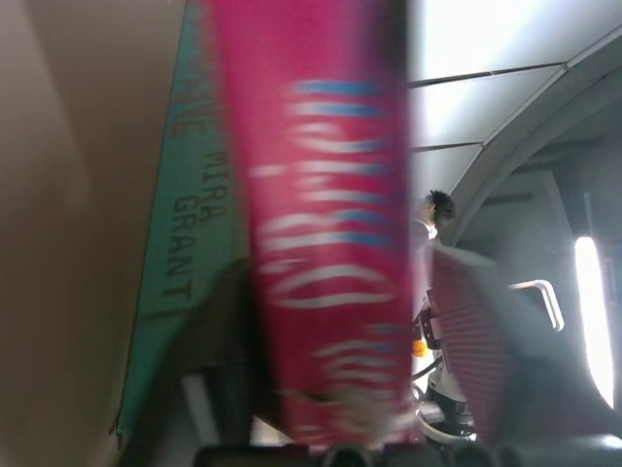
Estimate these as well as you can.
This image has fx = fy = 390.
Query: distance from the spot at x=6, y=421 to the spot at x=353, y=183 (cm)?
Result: ~7.2 cm
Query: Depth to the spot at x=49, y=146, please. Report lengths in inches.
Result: ~3.1 in
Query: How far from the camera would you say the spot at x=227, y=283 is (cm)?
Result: ~7.8 cm
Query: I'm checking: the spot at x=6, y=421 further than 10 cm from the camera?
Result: no
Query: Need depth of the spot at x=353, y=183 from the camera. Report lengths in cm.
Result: ~6.3 cm
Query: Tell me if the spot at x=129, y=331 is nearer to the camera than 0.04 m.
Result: no
